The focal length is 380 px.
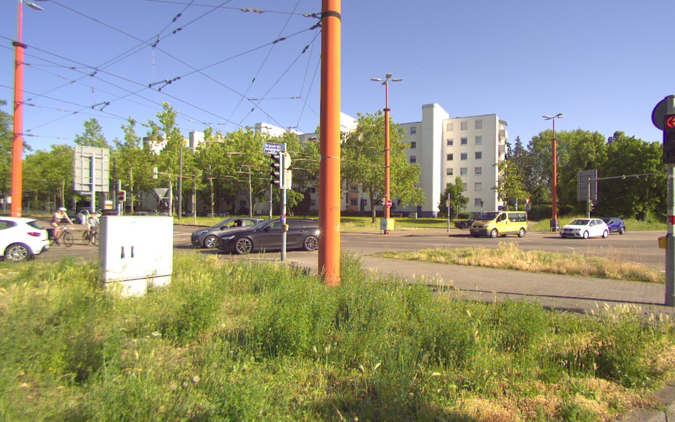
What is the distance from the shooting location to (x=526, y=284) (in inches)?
314

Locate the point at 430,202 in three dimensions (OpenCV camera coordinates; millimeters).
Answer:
(17260, -1493, 69918)

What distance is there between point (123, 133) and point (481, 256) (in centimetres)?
5136

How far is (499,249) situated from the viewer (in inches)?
490

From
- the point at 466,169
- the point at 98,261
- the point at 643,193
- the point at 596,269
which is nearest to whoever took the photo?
the point at 98,261

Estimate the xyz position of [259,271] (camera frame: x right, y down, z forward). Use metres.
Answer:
(-1.60, 1.18, 7.88)

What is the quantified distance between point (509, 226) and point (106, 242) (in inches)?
1092

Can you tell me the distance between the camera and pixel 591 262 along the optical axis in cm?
994

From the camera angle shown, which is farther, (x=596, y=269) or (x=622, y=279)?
(x=596, y=269)

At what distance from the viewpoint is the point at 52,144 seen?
212 ft

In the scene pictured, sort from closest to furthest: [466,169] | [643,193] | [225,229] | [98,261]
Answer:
[98,261], [225,229], [643,193], [466,169]

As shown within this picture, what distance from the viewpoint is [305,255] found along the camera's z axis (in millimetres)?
13374

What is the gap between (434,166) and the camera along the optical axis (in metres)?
69.9

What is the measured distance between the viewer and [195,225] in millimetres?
37420

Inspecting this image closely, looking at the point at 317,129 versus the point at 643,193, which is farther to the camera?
the point at 643,193

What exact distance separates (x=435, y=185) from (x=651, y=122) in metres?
65.5

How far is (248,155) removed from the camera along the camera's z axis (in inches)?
2144

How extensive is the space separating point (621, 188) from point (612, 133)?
2286 centimetres

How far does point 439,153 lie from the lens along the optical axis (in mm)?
72930

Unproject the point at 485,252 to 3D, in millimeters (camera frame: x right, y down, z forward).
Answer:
(4969, 1333, 12614)

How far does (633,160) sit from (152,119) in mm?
72437

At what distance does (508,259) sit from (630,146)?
198ft
